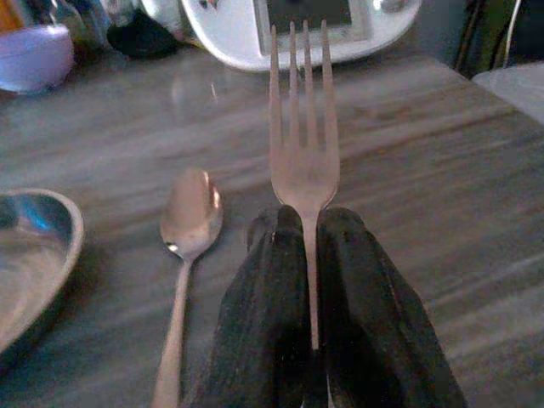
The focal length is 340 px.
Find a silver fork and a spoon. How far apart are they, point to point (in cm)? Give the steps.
Silver fork: pixel (304, 169), depth: about 12.1 cm
Spoon: pixel (191, 220), depth: about 21.9 cm
Gap across the image: about 6.7 cm
Depth gap = 21.9 - 12.1 = 9.8 cm
Straight-line distance = sqrt(gap across the image^2 + depth gap^2) = sqrt(6.7^2 + 9.8^2) = 11.9 cm
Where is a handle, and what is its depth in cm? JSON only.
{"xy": [171, 395], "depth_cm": 14.5}
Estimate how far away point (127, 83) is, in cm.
48.7
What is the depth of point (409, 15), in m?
0.369
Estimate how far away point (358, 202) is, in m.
0.226
